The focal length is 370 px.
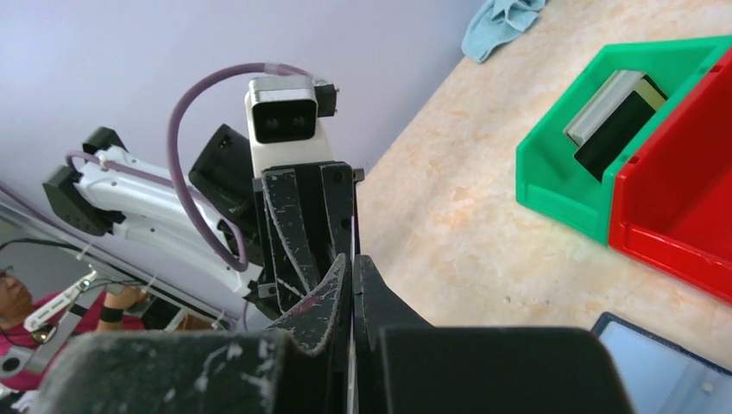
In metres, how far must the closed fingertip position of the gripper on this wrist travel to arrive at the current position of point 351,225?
0.096

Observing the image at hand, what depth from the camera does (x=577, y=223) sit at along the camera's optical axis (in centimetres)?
34.2

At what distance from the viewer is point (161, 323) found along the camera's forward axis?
1023 mm

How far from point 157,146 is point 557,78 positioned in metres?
0.730

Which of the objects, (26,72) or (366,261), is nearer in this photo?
(366,261)

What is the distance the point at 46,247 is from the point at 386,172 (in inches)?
26.93

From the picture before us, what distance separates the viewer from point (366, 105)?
85.2 cm

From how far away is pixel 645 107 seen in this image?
35.9cm

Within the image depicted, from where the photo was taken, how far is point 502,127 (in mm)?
570

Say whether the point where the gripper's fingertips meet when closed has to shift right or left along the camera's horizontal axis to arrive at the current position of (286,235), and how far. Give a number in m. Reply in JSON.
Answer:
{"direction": "left", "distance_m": 0.045}

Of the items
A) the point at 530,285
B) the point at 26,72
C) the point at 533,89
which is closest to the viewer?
the point at 530,285

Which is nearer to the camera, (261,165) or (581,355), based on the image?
(581,355)

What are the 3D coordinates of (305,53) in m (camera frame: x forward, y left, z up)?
(0.779, 0.128, 0.326)

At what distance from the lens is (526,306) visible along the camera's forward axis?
37.1 centimetres

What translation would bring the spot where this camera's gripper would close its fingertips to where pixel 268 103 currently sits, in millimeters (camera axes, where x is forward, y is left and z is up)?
(83, 57, 87)

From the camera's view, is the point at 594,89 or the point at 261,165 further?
the point at 594,89

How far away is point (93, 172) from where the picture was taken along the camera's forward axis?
409 mm

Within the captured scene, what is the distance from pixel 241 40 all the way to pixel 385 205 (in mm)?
433

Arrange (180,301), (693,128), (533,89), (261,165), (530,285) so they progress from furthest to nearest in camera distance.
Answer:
(180,301) > (533,89) > (530,285) > (693,128) > (261,165)

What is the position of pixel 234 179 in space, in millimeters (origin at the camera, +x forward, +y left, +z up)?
(314, 111, 25)

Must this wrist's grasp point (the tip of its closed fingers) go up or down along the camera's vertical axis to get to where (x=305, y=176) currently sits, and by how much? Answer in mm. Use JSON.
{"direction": "up", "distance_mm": 43}

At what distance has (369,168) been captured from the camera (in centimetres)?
90.0

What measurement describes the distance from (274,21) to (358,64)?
0.191 metres

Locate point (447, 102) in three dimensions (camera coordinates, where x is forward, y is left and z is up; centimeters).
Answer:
(75.8, -16.5, 21.8)

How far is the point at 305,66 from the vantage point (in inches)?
30.91

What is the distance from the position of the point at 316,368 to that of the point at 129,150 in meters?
0.837
